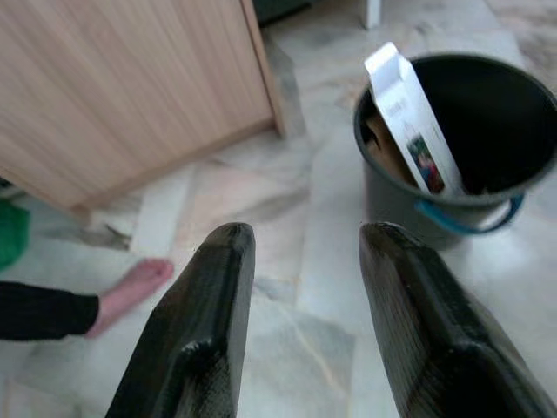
Query: In this picture, how far from the camera is the spot at (321, 390)?
Result: About 637 millimeters from the camera.
Query: depth from camera for the spot at (246, 282)
Result: Estimated at 80 millimeters.
Query: Tell me the distance from the viewpoint to the spot at (321, 249).
Result: The camera is 765 millimeters from the spot at (321, 249).
Query: Which has the lower depth value, the spot at (285, 270) or the spot at (272, 144)?
Result: The spot at (285, 270) is nearer the lens.
Query: In this picture, how far from the camera is the spot at (326, 282)?
Result: The camera is 726 millimeters from the spot at (326, 282).
